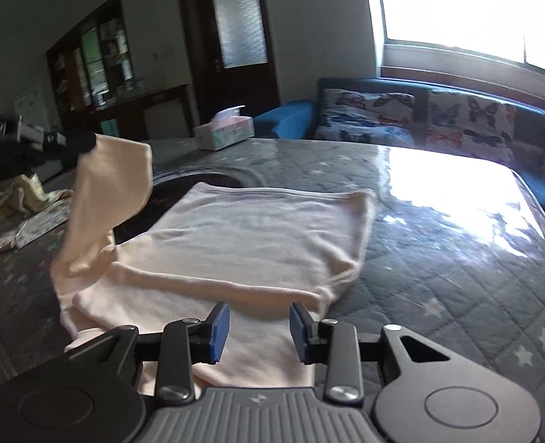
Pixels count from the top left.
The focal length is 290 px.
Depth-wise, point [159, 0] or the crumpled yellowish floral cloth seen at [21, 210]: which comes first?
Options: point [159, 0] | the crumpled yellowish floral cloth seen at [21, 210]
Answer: the crumpled yellowish floral cloth seen at [21, 210]
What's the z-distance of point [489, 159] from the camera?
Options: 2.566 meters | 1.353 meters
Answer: 1.353 meters
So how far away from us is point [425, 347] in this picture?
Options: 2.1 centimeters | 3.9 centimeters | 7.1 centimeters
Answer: 7.1 centimeters
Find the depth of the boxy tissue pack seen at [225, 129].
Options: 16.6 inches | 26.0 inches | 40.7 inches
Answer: 26.0 inches
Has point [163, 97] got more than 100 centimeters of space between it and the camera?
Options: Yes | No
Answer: Yes
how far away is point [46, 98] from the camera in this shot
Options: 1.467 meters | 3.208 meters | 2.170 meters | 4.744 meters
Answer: 3.208 meters
